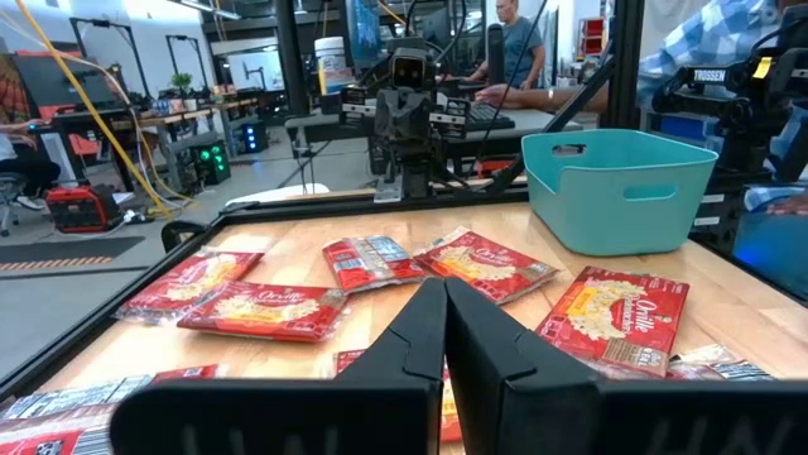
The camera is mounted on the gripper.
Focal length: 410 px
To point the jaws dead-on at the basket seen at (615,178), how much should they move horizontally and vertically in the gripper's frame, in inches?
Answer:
8.8 in to the right and 1.8 in down
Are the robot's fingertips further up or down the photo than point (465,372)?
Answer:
up
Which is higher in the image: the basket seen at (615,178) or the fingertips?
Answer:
the basket seen at (615,178)
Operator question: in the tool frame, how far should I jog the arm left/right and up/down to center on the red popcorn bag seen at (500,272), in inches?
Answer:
3.8 in to the right and 5.9 in down
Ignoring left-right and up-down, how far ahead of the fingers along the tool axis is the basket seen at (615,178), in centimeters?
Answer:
~35.5 cm
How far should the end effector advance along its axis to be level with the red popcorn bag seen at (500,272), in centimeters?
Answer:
~33.2 cm
